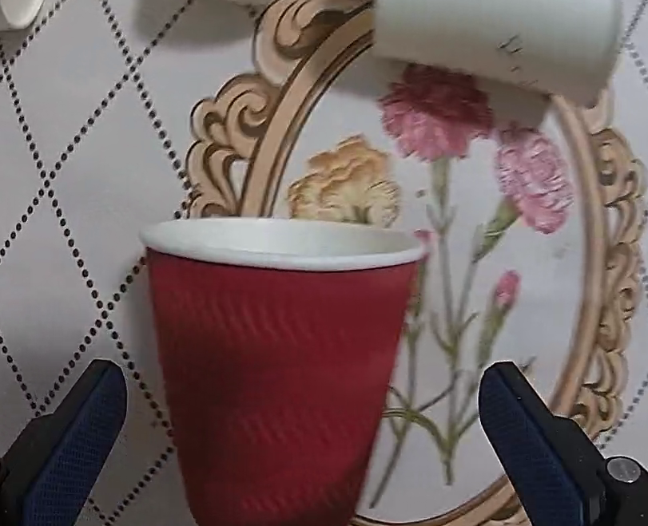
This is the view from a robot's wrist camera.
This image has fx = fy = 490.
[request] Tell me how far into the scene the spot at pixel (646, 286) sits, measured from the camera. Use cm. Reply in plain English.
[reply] Maybe 21.4 centimetres.
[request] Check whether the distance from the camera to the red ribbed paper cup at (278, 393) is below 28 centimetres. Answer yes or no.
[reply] yes
